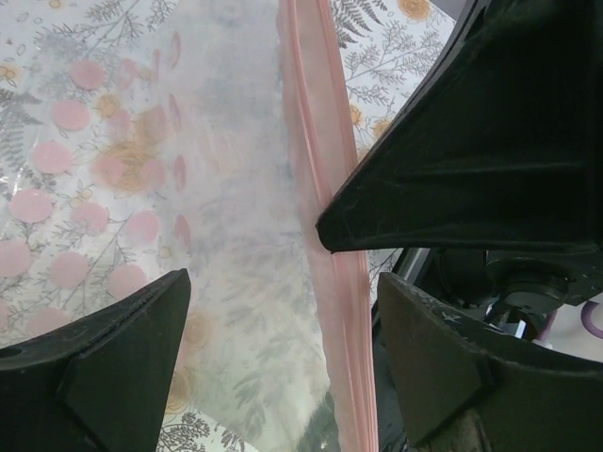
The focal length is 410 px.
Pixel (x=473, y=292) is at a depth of thirty-four centimetres.
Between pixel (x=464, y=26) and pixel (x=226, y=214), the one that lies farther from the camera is pixel (x=226, y=214).
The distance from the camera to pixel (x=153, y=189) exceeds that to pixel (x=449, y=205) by twenty centimetres.
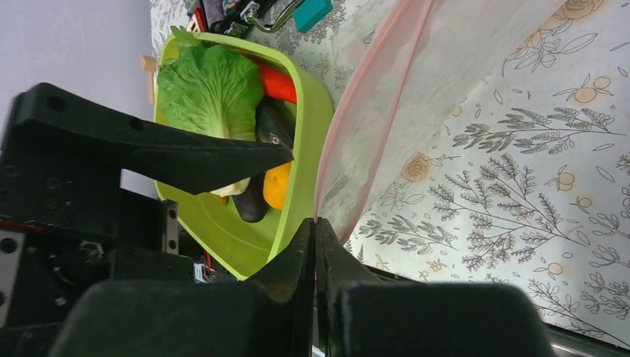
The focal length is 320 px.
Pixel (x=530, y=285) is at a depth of twenty-six centimetres.
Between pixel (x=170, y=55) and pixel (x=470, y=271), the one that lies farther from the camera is pixel (x=170, y=55).
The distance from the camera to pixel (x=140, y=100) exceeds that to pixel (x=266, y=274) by seventy-two centimetres.
